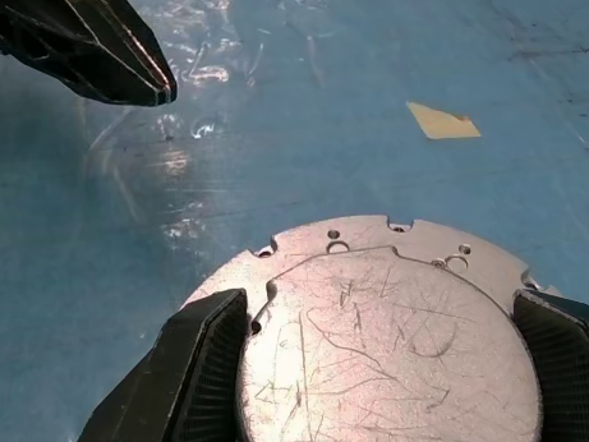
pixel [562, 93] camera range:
24.6 centimetres.
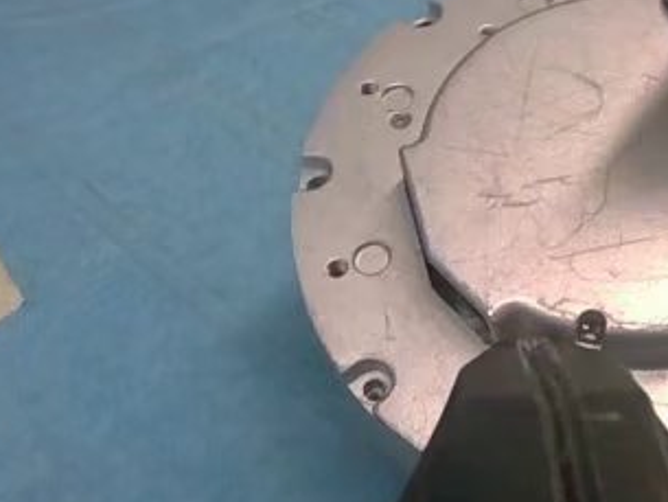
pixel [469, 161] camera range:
11.8 centimetres.
